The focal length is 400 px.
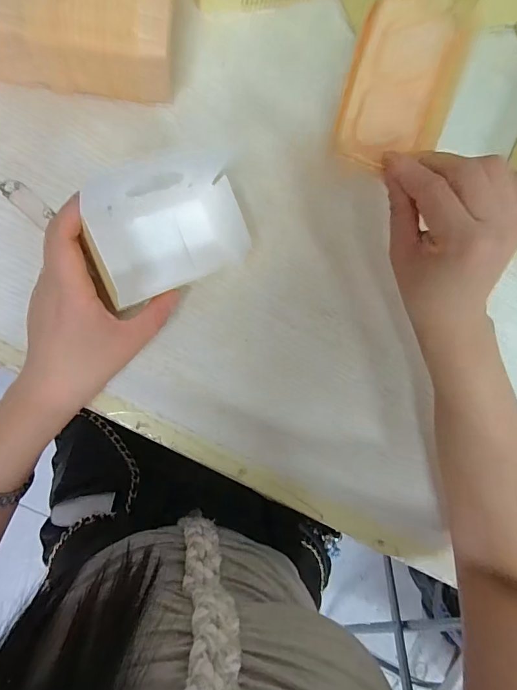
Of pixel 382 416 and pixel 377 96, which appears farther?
pixel 382 416

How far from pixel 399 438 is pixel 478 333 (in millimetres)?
123

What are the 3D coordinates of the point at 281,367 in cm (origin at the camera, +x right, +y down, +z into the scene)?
(2.0, 2.0, 34.5)

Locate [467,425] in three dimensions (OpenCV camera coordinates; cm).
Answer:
(14.9, 5.7, 28.5)

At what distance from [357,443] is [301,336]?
10.7 centimetres

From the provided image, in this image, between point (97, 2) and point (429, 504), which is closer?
point (97, 2)

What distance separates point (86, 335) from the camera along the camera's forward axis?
25.8cm

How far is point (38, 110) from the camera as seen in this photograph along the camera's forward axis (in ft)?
0.98

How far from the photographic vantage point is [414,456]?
1.163 feet

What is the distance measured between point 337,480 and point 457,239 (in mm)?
222

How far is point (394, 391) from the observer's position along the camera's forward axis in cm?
35.1

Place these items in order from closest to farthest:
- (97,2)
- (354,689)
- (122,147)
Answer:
(354,689)
(97,2)
(122,147)

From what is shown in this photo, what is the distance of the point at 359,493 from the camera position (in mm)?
354

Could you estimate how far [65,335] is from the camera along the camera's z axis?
253mm

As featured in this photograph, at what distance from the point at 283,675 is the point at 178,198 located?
0.32 m

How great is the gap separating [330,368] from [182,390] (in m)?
0.13

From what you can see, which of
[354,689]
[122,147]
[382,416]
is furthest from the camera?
[382,416]

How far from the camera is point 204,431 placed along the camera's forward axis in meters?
0.33

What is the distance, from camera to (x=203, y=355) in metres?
0.33

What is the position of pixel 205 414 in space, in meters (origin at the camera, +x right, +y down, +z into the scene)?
(-0.044, 0.058, 0.334)

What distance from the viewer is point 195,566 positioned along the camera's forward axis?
309mm

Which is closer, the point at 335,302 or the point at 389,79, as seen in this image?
the point at 389,79

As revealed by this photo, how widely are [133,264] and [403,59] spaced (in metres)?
0.23
